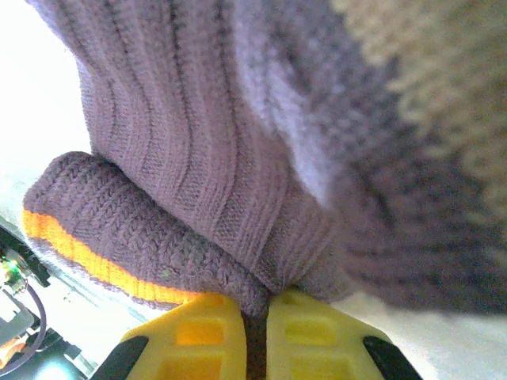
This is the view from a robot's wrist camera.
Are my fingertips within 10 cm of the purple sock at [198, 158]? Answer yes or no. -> Yes.
